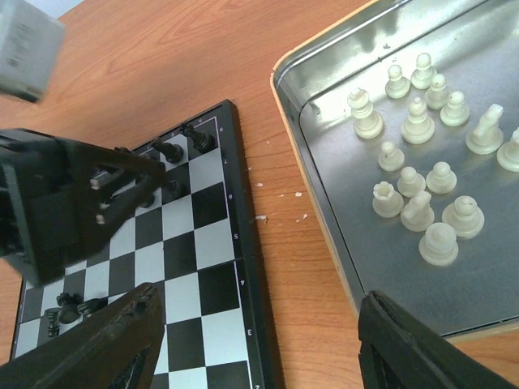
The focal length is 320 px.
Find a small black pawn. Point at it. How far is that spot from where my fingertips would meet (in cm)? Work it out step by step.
Where the fingertips would meet: pixel (264, 301), depth: about 9.6 cm
Small black pawn: pixel (173, 153), depth: about 27.4 cm
Forward = object depth - fingertip depth = 27.4 - 9.6 = 17.8 cm
Right of the fingertips: about -7.5 cm
Down from the fingertips: about -6.7 cm
Distance = sqrt(forward^2 + right^2 + down^2) = sqrt(17.8^2 + (-7.5)^2 + (-6.7)^2) = 20.4 cm
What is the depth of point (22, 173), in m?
0.13
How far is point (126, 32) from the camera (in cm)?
43.9
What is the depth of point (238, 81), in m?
0.30
